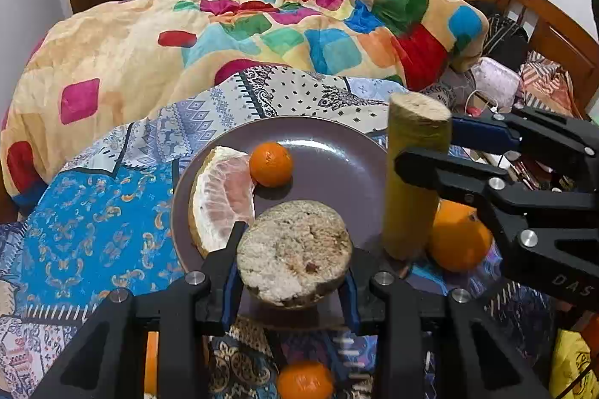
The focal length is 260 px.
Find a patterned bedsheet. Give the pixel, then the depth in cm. [90, 228], 18.4 cm
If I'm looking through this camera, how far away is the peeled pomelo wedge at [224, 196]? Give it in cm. About 19.0 cm from the camera.
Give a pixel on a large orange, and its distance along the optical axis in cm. [458, 238], 15.9 cm
